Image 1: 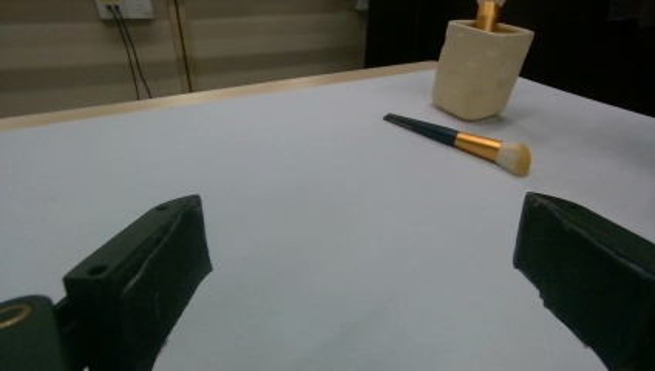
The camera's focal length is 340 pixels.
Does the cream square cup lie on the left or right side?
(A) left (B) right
(B) right

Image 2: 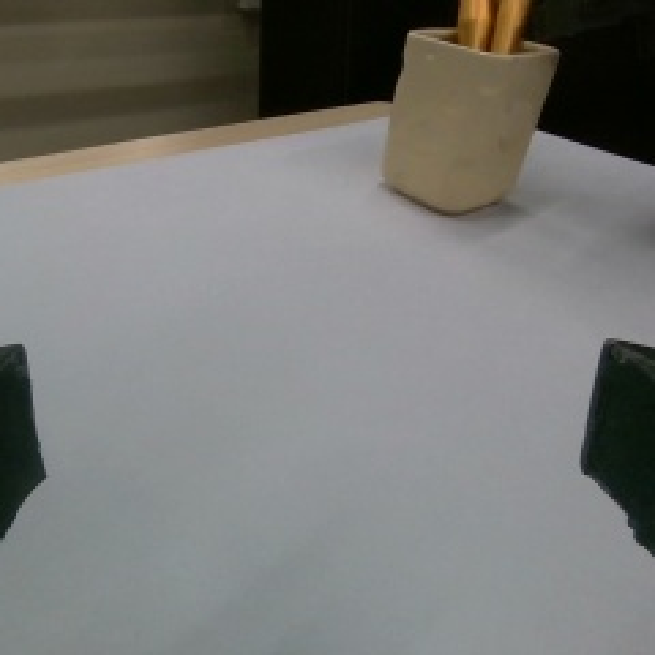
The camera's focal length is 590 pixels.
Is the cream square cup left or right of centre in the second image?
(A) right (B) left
(A) right

